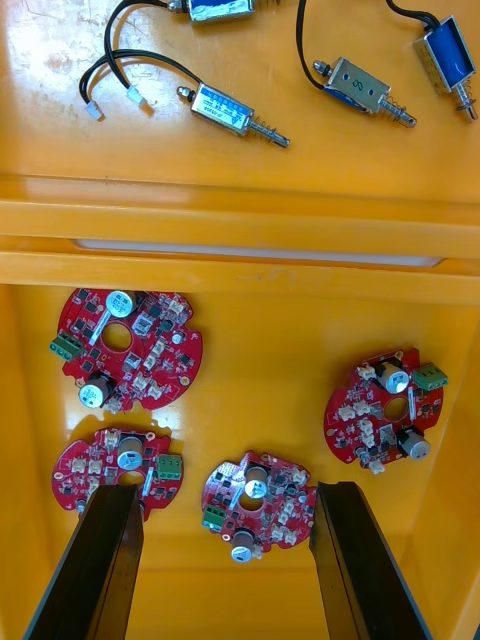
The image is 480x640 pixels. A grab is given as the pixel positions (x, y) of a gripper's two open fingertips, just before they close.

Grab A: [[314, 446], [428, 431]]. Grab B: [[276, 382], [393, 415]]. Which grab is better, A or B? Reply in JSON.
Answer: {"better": "A", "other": "slips"}

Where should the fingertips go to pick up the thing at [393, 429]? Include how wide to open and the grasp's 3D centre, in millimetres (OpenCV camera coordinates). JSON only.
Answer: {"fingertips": [[318, 453], [439, 424]], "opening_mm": 90, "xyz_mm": [107, 93, 284]}

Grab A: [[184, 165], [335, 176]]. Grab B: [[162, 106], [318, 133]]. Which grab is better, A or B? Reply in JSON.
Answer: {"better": "B", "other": "misses"}

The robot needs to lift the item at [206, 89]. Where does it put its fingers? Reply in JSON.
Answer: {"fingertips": [[227, 155], [256, 87]]}

